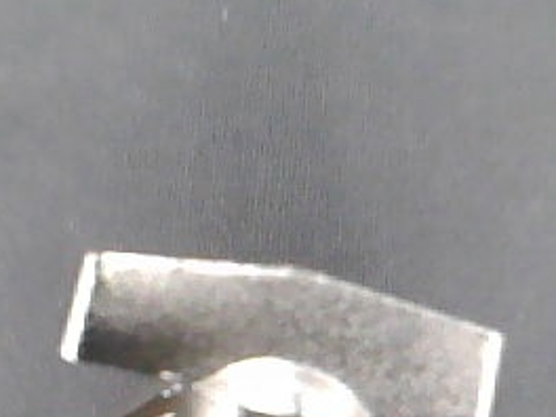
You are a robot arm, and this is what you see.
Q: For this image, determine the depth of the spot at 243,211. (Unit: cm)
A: Somewhere near 47.3 cm.
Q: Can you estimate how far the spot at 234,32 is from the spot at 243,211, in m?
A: 0.097 m
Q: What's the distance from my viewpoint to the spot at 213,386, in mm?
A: Estimated at 120 mm.
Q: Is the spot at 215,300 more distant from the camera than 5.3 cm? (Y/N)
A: Y
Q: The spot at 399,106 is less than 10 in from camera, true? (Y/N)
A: N
